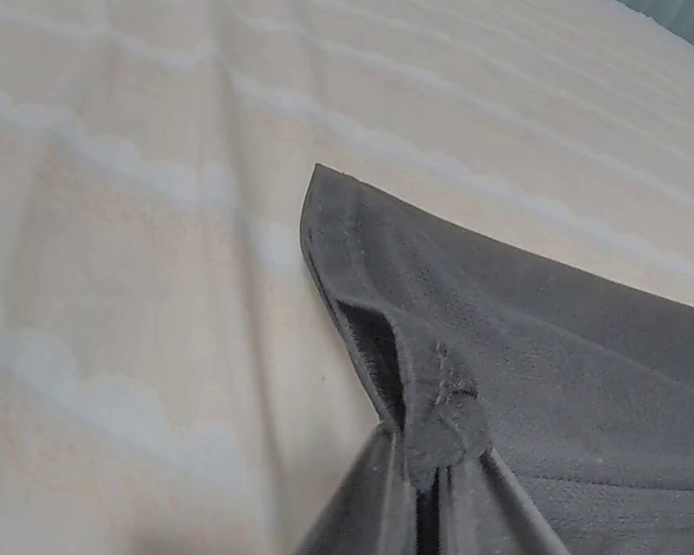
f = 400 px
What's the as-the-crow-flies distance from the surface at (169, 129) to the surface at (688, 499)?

244 millimeters

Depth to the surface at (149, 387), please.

104 millimeters

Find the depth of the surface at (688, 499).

104 millimeters

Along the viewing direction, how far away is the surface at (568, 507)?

101 millimeters

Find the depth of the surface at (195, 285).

122 millimeters

